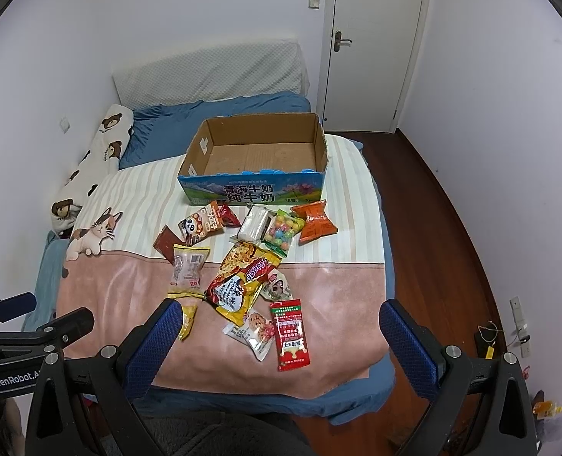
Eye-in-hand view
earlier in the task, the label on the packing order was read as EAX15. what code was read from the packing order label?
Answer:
the packing order label read EAX15.
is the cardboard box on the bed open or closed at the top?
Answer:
open
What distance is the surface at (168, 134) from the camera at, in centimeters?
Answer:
149.8
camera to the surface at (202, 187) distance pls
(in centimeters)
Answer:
53.2
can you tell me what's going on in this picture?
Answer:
a gripper with two blue-padded jaws is held over a bed where assorted snack packets are scattered in front of a cardboard box.
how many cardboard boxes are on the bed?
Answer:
there is one cardboard box on the bed.
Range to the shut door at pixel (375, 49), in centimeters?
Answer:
133.9
